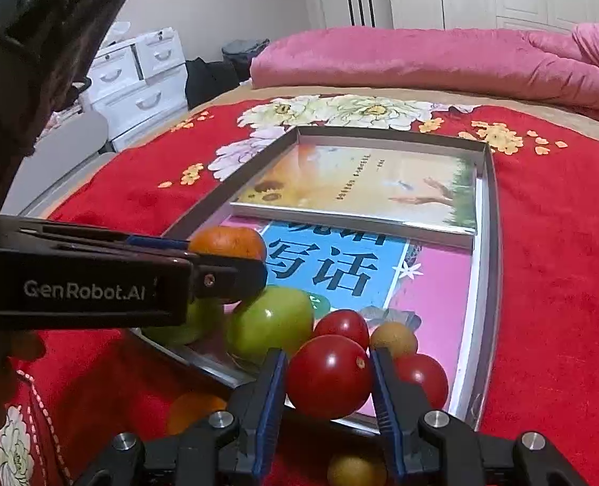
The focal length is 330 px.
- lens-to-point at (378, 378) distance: 9.2 cm
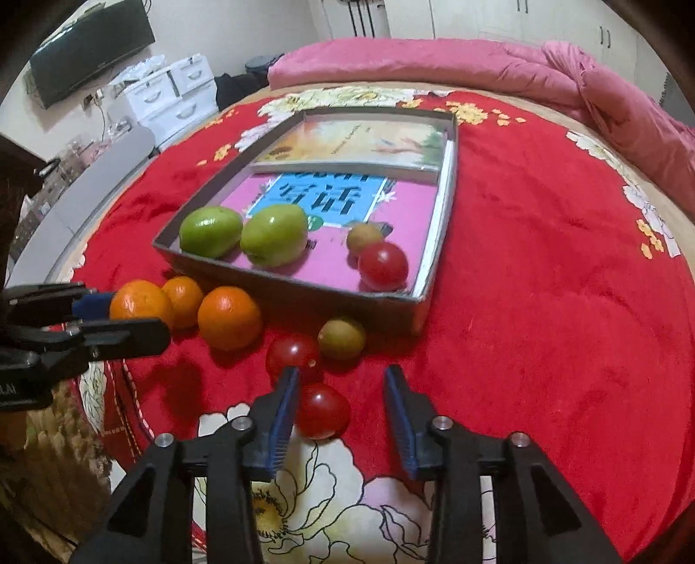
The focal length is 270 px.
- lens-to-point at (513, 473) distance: 5.2 cm
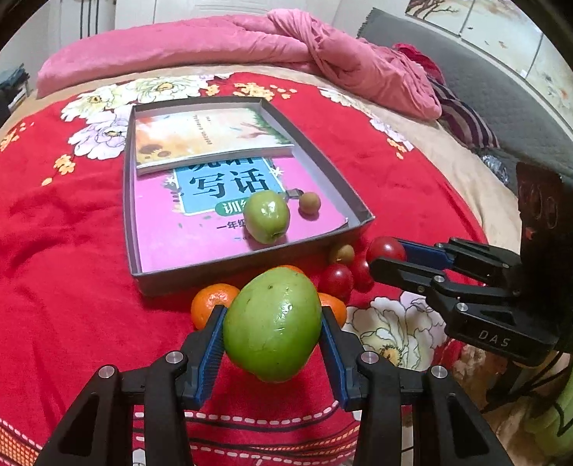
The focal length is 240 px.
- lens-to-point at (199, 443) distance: 10.6 cm
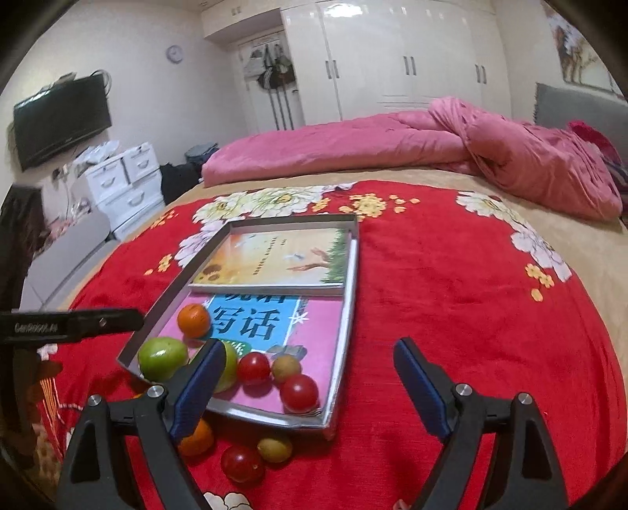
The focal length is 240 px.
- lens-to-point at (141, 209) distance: 122.5 cm
